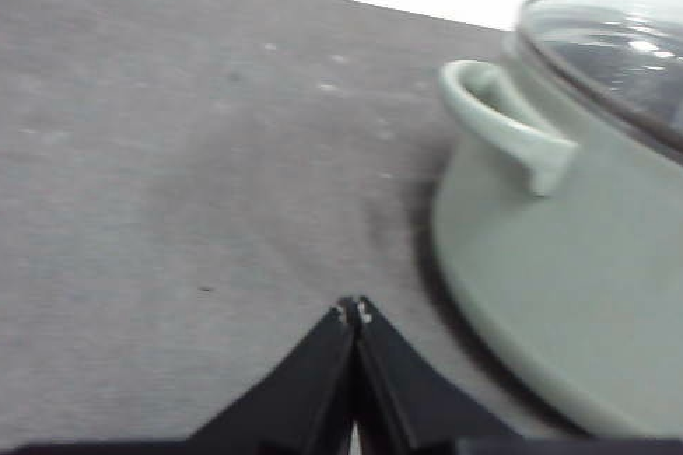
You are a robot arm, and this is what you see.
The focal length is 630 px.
which way to nudge the arm for the pot at x=609, y=275, left or right It's right for the pot at x=609, y=275.
What is the depth value of the pot at x=609, y=275? [mm] A rough figure will do. 234 mm or so.
